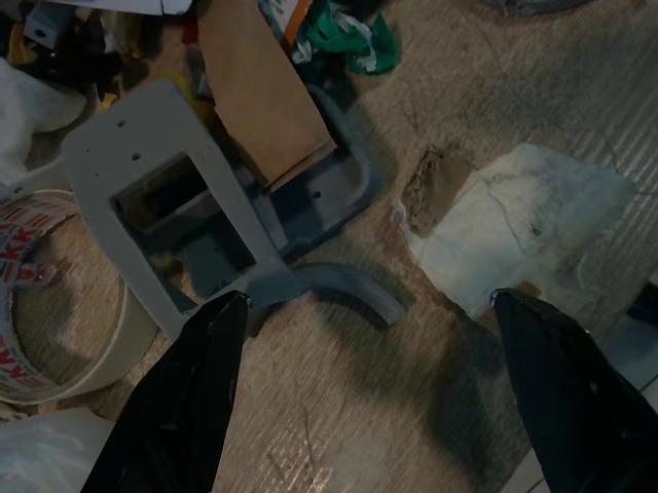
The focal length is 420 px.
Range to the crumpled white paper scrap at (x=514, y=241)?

The depth of the crumpled white paper scrap at (x=514, y=241) is 140 mm.

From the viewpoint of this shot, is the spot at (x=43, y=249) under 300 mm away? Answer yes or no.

Yes.

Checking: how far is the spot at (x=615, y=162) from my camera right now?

From the viewpoint of this photo, the spot at (x=615, y=162) is 155 mm away.

